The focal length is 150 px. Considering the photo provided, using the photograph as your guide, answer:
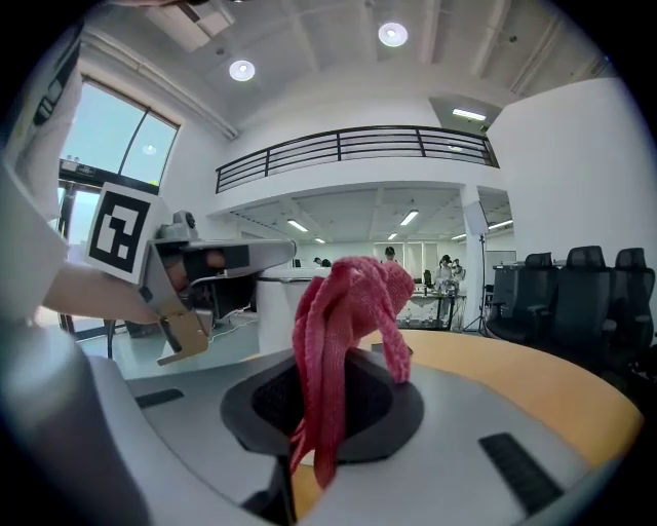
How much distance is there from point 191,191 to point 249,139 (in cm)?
189.9

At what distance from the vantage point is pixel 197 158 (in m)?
2.465

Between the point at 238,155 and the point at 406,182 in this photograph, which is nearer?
the point at 406,182

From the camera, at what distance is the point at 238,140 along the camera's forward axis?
3.025 m

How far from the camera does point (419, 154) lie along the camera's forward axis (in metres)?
2.203

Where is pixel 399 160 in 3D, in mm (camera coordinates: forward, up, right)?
(2107, 1765, 1206)

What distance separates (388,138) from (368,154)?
56.7 centimetres

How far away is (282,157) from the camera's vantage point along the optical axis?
2741mm

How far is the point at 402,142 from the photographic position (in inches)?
88.67

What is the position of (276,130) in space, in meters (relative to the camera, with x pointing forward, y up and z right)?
(2.792, 3.163, -1.143)

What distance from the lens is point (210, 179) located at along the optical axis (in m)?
2.931

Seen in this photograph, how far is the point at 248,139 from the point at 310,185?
2.481 meters

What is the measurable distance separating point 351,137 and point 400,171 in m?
1.212

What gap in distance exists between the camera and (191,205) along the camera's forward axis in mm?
2564

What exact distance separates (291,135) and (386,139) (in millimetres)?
2001

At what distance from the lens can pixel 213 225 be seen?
316.9 centimetres

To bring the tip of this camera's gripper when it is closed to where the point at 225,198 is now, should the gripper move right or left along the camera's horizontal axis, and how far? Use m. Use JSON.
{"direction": "left", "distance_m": 2.225}

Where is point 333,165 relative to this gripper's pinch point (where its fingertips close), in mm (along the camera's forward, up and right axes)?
(2254, 1797, 123)

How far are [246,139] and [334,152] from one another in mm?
2427

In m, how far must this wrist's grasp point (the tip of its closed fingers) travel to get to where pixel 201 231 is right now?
4.024

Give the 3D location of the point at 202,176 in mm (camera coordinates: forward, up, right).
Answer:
(2706, 2130, -2854)

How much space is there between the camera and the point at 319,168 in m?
2.415

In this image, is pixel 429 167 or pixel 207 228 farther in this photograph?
pixel 207 228

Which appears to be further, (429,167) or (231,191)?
(231,191)
